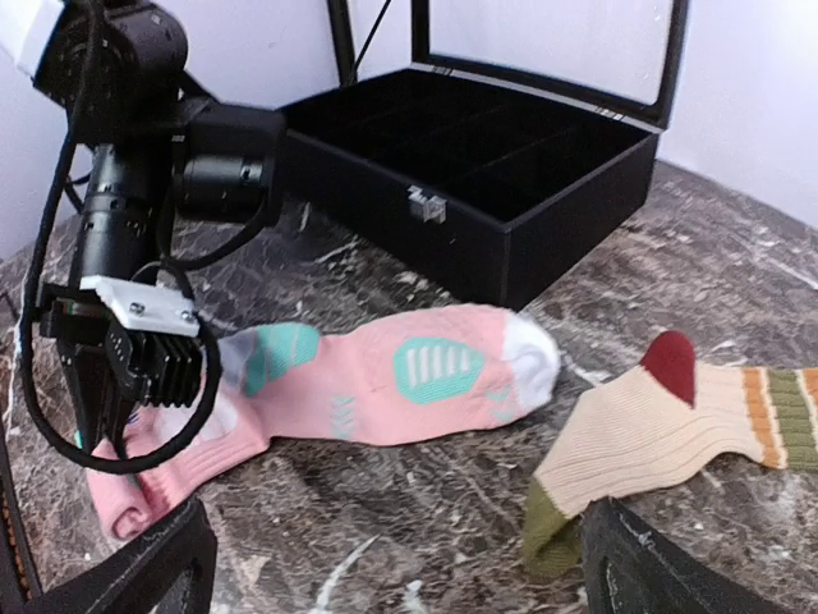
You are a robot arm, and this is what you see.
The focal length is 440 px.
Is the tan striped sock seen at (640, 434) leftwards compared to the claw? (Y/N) N
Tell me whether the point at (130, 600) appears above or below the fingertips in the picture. The point at (130, 600) appears below the fingertips in the picture.
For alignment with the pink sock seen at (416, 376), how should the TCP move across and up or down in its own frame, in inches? To line the gripper up with the pink sock seen at (416, 376) in its own frame, it should move 0.4 inches right and 1.9 inches down.
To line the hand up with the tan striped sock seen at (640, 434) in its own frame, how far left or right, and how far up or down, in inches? The alignment correction needed for the tan striped sock seen at (640, 434) in the gripper's frame is 5.2 inches right and 2.6 inches down.
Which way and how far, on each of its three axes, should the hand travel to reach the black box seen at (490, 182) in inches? 2.7 inches right, 1.4 inches up and 10.6 inches forward from the fingertips.
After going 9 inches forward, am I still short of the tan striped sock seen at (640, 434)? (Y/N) N
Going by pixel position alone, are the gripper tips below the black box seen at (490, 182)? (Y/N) Y.
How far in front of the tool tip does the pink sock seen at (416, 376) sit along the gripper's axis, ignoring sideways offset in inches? Around 5.3 inches forward.
